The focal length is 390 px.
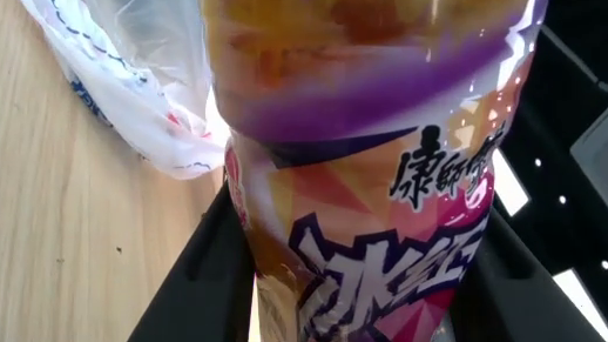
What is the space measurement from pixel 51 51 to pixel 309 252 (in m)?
0.274

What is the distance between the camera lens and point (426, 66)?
59 millimetres

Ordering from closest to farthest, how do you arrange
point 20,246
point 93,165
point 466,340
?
point 466,340 → point 20,246 → point 93,165

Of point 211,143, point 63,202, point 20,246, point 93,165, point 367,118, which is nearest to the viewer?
point 367,118

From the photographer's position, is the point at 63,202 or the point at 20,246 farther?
the point at 63,202

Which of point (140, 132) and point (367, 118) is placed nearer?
point (367, 118)

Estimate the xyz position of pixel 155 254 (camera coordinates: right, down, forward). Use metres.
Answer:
(-0.126, 0.071, 0.328)

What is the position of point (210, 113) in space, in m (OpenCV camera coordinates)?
(-0.105, -0.064, 0.436)

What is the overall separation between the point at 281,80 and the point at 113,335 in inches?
8.93

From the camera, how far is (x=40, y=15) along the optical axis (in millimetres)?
238

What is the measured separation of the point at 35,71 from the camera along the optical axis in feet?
0.792

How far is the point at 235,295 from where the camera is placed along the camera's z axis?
8.0 centimetres

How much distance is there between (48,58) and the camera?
0.261 m

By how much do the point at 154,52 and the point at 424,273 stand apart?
0.468m

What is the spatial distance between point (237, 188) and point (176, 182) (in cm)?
39.5

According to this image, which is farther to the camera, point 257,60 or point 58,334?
point 58,334

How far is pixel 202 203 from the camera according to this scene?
52.9 centimetres

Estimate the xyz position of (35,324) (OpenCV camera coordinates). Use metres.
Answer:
(-0.121, 0.069, 0.174)

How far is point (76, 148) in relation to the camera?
26.0 centimetres

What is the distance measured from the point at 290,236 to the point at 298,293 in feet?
0.053

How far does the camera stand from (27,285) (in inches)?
7.00

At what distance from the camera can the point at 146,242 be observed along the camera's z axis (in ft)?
1.041

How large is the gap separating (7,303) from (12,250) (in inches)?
0.96
